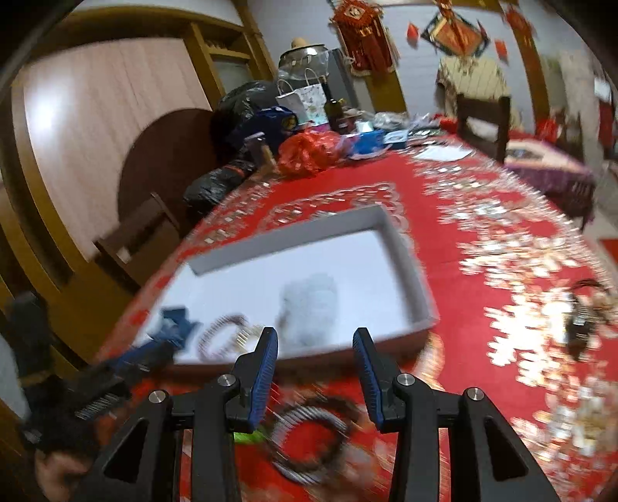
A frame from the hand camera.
Find the depth of the spot at pixel (439, 416). In centimetres, please. Answer in JSON. -> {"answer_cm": 6.2}
What's the z-distance of the spot at pixel (167, 240) from the camera (centimetres)? Answer in JSON. -> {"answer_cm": 89.1}
I want to know how far the spot at pixel (321, 94) is from the camera. In centimetres, please. Answer in JSON. -> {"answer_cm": 87.1}
ok so the spot at pixel (392, 283) and the spot at pixel (402, 360), which one is further away from the camera in this shot
Answer in JSON. -> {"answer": "spot at pixel (392, 283)"}
What's the camera's distance to the spot at pixel (301, 176) (centimetres)? Answer in JSON. -> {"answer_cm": 67.6}
From the camera, how far is the spot at pixel (188, 139) (centimetres)? Answer in JSON. -> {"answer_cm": 112.4}
Find the distance between the spot at pixel (402, 360) and the spot at pixel (321, 94). In centimetres, please. Answer in JSON. -> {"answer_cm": 114.1}
If you stretched a string from the spot at pixel (188, 139) straight to the spot at pixel (439, 416), how long would it be (centimetres)? Answer in JSON. -> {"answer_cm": 156.9}
